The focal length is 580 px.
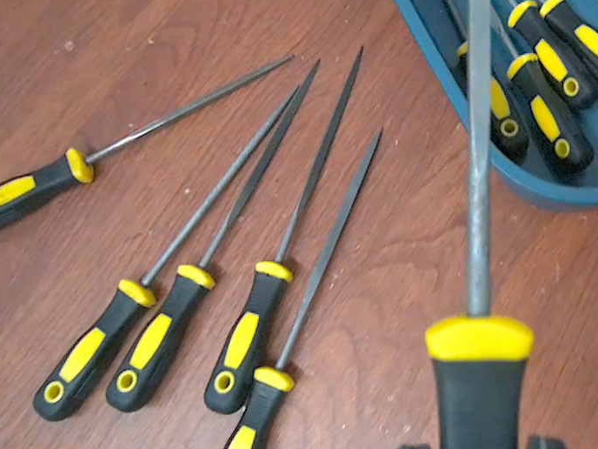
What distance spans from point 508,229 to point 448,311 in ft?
0.150

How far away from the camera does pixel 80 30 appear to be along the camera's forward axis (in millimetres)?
363

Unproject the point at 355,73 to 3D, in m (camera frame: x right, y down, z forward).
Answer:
(0.029, -0.074, 0.308)

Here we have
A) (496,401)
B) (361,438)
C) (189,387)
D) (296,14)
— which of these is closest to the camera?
(496,401)

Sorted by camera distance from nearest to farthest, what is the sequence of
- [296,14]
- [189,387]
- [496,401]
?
1. [496,401]
2. [189,387]
3. [296,14]

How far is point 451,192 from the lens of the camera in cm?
28.0

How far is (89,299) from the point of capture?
0.324m

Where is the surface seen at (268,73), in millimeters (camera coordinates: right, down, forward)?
(-14, -75, 324)

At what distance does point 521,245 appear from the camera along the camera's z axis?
26.4cm

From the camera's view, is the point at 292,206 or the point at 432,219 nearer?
the point at 432,219

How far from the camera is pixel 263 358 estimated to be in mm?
292

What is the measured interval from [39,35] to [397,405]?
0.267m

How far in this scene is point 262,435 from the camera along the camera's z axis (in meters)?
0.276

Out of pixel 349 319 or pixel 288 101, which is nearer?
pixel 349 319

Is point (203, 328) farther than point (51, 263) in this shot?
No

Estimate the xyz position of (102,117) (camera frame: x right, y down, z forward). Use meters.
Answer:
(-0.095, -0.053, 0.345)

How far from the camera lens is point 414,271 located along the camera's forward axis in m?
0.278

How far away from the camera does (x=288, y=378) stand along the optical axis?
279mm

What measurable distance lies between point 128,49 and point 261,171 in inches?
4.10

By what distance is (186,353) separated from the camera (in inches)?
11.97

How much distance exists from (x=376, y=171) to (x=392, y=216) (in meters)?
0.023

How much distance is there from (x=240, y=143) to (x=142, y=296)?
7.9cm

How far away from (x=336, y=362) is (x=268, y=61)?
5.90 inches
